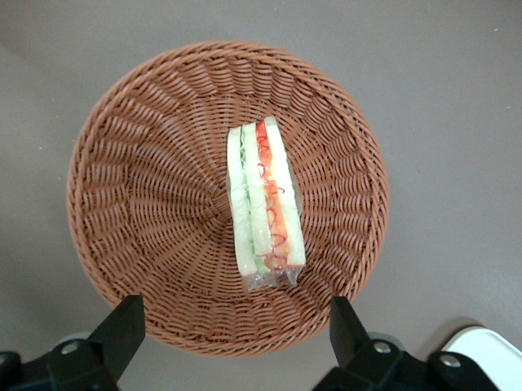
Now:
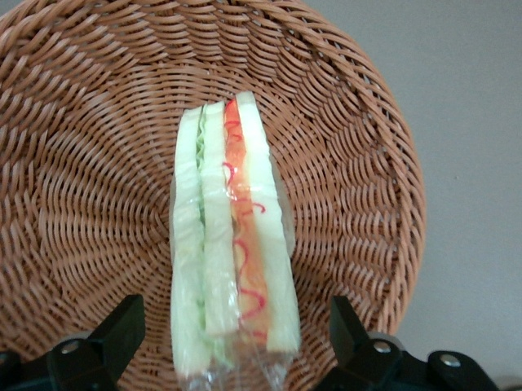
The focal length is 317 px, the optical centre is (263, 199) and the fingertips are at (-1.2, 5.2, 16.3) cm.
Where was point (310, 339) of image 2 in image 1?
[314, 284]
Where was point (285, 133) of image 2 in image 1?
[296, 142]
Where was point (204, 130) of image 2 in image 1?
[244, 143]
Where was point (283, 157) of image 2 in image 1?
[295, 158]
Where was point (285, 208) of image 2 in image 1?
[297, 191]
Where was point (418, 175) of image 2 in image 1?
[383, 170]
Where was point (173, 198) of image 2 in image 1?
[230, 185]
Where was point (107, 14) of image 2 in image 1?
[183, 71]
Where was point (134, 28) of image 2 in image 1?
[198, 78]
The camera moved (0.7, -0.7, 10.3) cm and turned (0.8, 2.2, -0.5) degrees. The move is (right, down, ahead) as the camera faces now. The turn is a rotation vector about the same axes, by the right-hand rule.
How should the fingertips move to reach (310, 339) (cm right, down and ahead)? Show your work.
In image 1: (314, 284)
Lens distortion: small
Without the rotation = (314, 284) rotated by (-0.8, -2.2, 0.5) degrees = (301, 289)
Shift in y = 289 − 339 = -50 px
Pixels from centre = 289 − 199 = 90 px
Depth = (focal length × move down − pixels from centre × move ahead) ÷ shift = (317 × (-0.7) − 90 × 10.3) ÷ (-50) = (-221.9 − 927) ÷ (-50) = -1148.9 ÷ (-50) = 23.0 cm
Right of the camera = (x − centre x) × depth ÷ focal length = (310 − 263) × 23.0 ÷ 317 = 3.4 cm
Down from the camera = (y − centre y) × depth ÷ focal length = (339 − 199) × 23.0 ÷ 317 = 10.2 cm
From the fingertips = (right, down, depth) − fingertips = (3.4, 10.2, 23.0) − (-1.2, 5.2, 16.3) = (4.6, 5.0, 6.7) cm
Between the fingers? no
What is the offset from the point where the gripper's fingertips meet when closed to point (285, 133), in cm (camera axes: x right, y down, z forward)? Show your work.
In image 1: (296, 142)
Lens distortion: small
Without the rotation = (296, 142) rotated by (-0.8, -2.2, 0.5) degrees = (284, 147)
Shift in y = 147 − 133 = 14 px
Pixels from centre = 147 − 199 = -52 px
Depth = (focal length × move down − pixels from centre × move ahead) ÷ shift = (317 × (-0.7) − (-52) × 10.3) ÷ 14 = (-221.9 − (-535.6)) ÷ 14 = 313.7 ÷ 14 = 22.4 cm
Right of the camera = (x − centre x) × depth ÷ focal length = (285 − 263) × 22.4 ÷ 317 = 1.6 cm
Down from the camera = (y − centre y) × depth ÷ focal length = (133 − 199) × 22.4 ÷ 317 = -4.7 cm
From the fingertips = (right, down, depth) − fingertips = (1.6, -4.7, 22.4) − (-1.2, 5.2, 16.3) = (2.8, -9.9, 6.1) cm
Between the fingers? no
